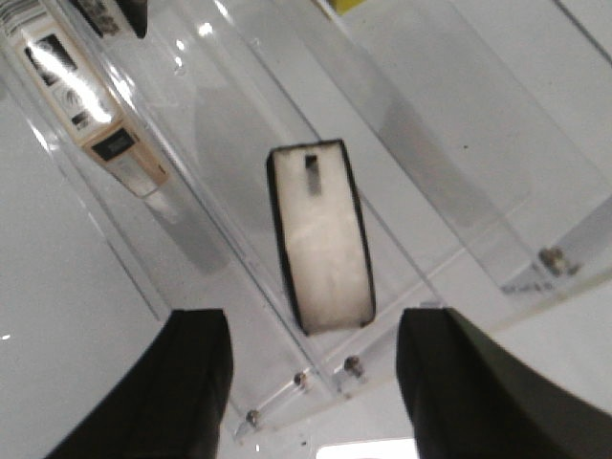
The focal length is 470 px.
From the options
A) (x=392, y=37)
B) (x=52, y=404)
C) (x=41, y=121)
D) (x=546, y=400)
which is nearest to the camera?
(x=546, y=400)

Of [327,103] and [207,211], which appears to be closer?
[207,211]

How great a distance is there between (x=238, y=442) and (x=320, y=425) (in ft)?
0.15

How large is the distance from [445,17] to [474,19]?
2.1cm

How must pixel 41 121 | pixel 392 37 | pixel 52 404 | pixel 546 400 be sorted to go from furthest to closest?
1. pixel 392 37
2. pixel 41 121
3. pixel 52 404
4. pixel 546 400

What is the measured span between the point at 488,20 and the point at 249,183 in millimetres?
201

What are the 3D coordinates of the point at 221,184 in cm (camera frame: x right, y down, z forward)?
(-5.1, -2.1, 29.3)

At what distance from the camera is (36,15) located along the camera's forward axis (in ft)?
0.70

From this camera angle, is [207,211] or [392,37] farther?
[392,37]

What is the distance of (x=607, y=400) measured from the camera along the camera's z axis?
276 millimetres

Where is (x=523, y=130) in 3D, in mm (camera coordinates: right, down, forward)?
(145, -58, 311)

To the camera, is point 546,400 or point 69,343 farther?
point 69,343

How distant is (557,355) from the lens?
11.03 inches

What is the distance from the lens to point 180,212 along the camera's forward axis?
28.8cm

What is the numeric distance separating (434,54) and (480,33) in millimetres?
37

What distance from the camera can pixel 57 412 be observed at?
0.26 metres

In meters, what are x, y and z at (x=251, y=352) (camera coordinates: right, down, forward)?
(-0.029, 0.077, 0.272)

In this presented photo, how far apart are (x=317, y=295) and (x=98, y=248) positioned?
0.643 feet

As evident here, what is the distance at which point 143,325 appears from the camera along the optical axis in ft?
0.90

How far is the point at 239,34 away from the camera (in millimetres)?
316

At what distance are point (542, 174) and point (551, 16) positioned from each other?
0.386 feet

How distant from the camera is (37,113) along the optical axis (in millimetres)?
296

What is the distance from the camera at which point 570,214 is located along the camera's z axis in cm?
30.0
